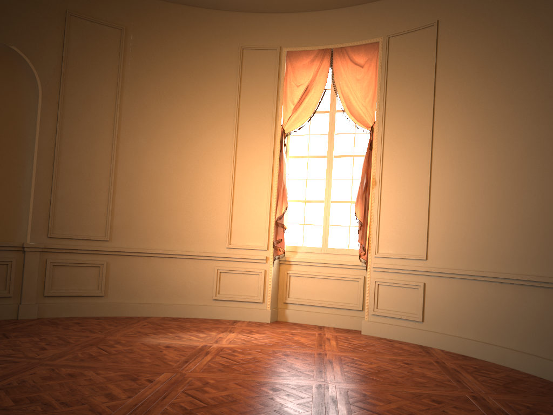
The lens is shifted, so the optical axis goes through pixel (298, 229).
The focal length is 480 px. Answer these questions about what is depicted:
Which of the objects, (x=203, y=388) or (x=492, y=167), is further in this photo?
(x=492, y=167)

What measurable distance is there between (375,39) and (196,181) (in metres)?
3.00

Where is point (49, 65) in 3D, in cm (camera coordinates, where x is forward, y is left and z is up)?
(581, 302, 199)

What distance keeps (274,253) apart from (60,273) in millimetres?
2675

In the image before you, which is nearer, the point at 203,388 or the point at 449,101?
the point at 203,388

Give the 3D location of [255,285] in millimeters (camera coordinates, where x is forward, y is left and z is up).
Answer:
(6500, 590, -752)

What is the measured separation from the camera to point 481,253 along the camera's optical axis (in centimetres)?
497

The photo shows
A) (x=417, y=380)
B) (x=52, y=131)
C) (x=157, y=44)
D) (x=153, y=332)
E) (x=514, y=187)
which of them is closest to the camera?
(x=417, y=380)

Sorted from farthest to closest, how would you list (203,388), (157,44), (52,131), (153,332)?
(157,44), (52,131), (153,332), (203,388)

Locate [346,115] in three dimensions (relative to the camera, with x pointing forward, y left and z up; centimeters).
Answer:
(631, -64, 150)

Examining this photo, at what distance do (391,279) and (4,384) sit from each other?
407 cm

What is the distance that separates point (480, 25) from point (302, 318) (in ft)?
13.6

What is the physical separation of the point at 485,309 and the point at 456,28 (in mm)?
3158

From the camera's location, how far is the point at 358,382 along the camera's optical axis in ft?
12.2

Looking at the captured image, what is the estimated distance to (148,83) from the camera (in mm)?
6418

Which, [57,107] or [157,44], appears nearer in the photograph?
[57,107]

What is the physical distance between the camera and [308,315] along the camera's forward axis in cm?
649

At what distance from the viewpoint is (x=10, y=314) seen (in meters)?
5.52

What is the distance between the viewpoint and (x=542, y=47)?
4503 millimetres

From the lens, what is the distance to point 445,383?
382 cm

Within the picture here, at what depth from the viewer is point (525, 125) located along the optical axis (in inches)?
182

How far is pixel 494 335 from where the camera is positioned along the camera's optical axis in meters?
4.77

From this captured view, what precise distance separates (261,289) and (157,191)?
1928 mm
